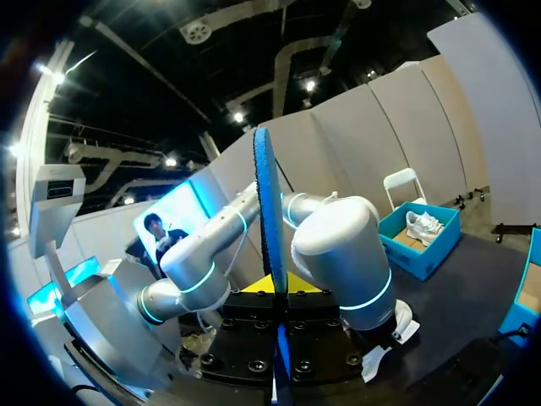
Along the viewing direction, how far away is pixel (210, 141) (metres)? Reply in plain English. In camera coordinates, pixel (210, 141) has a depth of 4.68 m.
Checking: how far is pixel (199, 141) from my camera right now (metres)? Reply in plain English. Seen from the camera, pixel (199, 141) lies at a depth of 4.77 m.
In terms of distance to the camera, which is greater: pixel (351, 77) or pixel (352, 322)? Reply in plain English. Looking at pixel (351, 77) and pixel (352, 322), the one further back is pixel (351, 77).
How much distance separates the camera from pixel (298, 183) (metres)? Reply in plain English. Pixel (298, 183) appears at a camera distance of 1.76 m.
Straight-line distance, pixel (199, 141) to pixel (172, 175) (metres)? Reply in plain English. The estimated distance from pixel (172, 175) to pixel (199, 141) is 1.33 m.
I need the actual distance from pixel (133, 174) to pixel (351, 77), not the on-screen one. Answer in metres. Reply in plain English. As the crow flies, pixel (133, 174) to pixel (351, 77) is 7.11 m.
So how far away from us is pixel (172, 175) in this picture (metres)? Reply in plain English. From the lens, pixel (172, 175) is about 4.61 m away.
